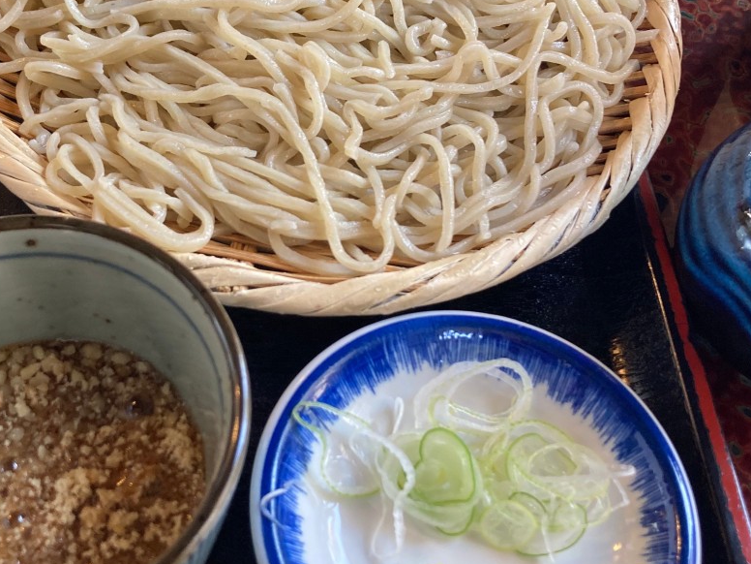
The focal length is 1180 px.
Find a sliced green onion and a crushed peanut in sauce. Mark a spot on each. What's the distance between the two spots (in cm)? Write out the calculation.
Sliced green onion: pixel (468, 463), depth ≈ 26.3 cm
Crushed peanut in sauce: pixel (34, 484), depth ≈ 25.1 cm
Offset in the image plane ≈ 9.4 cm
Depth offset = 26.3 - 25.1 = 1.2 cm
Straight-line distance = sqrt(offset in the image plane^2 + depth offset^2) = sqrt(9.4^2 + 1.2^2) = 9.5 cm
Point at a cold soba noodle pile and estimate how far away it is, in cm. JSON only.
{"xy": [312, 20], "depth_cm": 32.5}
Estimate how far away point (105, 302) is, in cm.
25.4
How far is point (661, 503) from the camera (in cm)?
26.0
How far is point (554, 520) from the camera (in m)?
0.260
